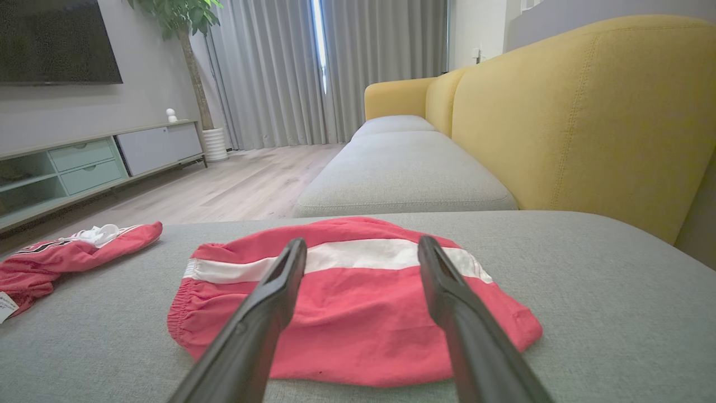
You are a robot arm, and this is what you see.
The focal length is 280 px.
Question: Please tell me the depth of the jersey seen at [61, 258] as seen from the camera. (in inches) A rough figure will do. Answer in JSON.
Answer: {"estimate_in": 14}

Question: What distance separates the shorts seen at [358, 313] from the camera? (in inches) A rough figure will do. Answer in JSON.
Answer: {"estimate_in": 9}

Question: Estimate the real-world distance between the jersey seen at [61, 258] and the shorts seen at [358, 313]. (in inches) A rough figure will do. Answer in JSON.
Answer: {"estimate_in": 16}

